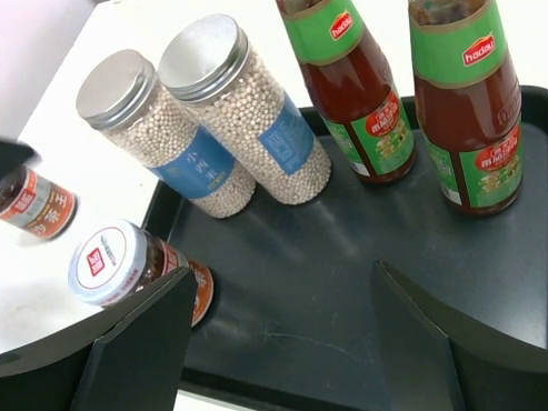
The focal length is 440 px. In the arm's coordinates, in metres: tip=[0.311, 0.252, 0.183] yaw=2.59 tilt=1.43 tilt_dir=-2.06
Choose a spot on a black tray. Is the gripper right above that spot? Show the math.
Black tray: pixel (286, 342)
Going straight down, the gripper lands at: (400, 369)
Error right in the picture ≈ -0.079 m
Error up in the picture ≈ 0.025 m
Picture right, in the arm's axes = (cos(yaw), sin(yaw)) = (cos(2.59), sin(2.59)) = (-0.852, 0.524)
Picture up, in the arm's axes = (-sin(yaw), cos(yaw)) = (-0.524, -0.852)
Move = error right × picture right + error up × picture up = -0.079 × (-0.852, 0.524) + 0.025 × (-0.524, -0.852) = (0.054, -0.063) m
Target = tip + move = (0.311, 0.252) + (0.054, -0.063) = (0.365, 0.189) m
Length of the move = √(0.054² + (-0.063)²) = 0.083 m
Lined up (within 0.02 m)? 0.083 ≥ 0.02, so no
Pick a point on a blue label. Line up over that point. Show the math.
Blue label: pixel (288, 141)
Going straight down, the gripper lands at: (400, 369)
Error right in the picture ≈ -0.040 m
Error up in the picture ≈ 0.141 m
Picture right, in the arm's axes = (cos(yaw), sin(yaw)) = (cos(2.59), sin(2.59)) = (-0.852, 0.524)
Picture up, in the arm's axes = (-sin(yaw), cos(yaw)) = (-0.524, -0.852)
Move = error right × picture right + error up × picture up = -0.040 × (-0.852, 0.524) + 0.141 × (-0.524, -0.852) = (-0.040, -0.141) m
Target = tip + move = (0.311, 0.252) + (-0.040, -0.141) = (0.271, 0.111) m
Length of the move = √((-0.040)² + (-0.141)²) = 0.147 m
Lined up before moving (within 0.02 m)? 0.147 ≥ 0.02, so no
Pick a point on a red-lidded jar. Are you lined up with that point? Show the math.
Red-lidded jar: pixel (26, 200)
Going straight down, the gripper lands at: (400, 369)
Error right in the picture ≈ -0.342 m
Error up in the picture ≈ 0.187 m
Picture right, in the arm's axes = (cos(yaw), sin(yaw)) = (cos(2.59), sin(2.59)) = (-0.852, 0.524)
Picture up, in the arm's axes = (-sin(yaw), cos(yaw)) = (-0.524, -0.852)
Move = error right × picture right + error up × picture up = -0.342 × (-0.852, 0.524) + 0.187 × (-0.524, -0.852) = (0.193, -0.339) m
Target = tip + move = (0.311, 0.252) + (0.193, -0.339) = (0.504, -0.087) m
Length of the move = √(0.193² + (-0.339)²) = 0.390 m
Lined up (within 0.02 m)? 0.390 ≥ 0.02, so no
